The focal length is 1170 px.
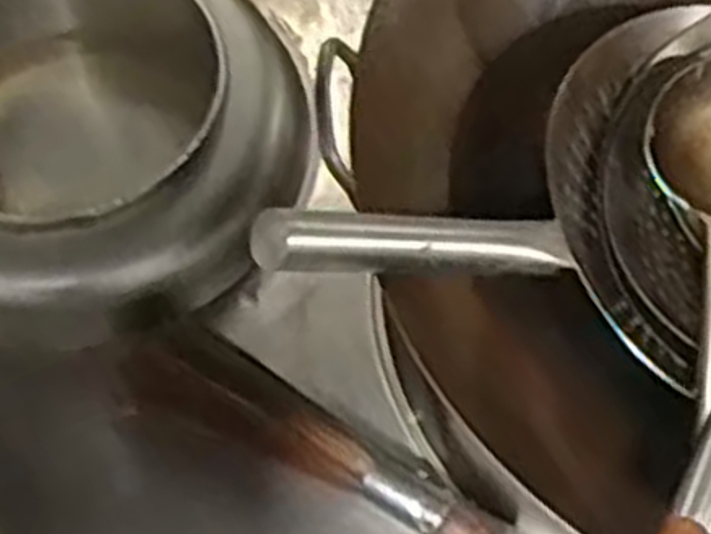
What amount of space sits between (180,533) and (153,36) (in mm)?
464

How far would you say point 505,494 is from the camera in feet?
2.551

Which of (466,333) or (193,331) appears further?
(193,331)

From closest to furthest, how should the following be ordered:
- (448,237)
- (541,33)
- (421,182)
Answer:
(448,237) → (421,182) → (541,33)

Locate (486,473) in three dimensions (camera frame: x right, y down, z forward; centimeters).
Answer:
(8.6, 13.6, 77.0)

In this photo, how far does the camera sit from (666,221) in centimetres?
84.2

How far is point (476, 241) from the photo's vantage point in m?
0.671

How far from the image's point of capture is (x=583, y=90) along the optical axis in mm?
830

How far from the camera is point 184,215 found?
0.871 m

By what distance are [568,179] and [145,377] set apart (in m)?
0.328

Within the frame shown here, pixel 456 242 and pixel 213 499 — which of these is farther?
pixel 213 499

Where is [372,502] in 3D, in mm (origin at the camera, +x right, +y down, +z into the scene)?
(11, 158, 778)

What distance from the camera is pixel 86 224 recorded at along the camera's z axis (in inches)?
33.38

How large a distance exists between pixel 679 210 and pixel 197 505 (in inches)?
15.78

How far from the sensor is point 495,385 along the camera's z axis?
69.5 cm

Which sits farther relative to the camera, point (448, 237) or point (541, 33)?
point (541, 33)

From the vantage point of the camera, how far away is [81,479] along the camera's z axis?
0.824 meters

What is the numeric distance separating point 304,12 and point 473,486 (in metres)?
0.490

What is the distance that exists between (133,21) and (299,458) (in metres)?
0.445

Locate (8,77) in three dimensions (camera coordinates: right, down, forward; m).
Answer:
(-0.304, -0.166, 1.032)

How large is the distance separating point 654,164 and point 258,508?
0.373m

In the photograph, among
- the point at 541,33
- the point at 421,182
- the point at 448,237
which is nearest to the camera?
the point at 448,237

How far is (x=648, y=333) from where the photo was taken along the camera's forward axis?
789mm
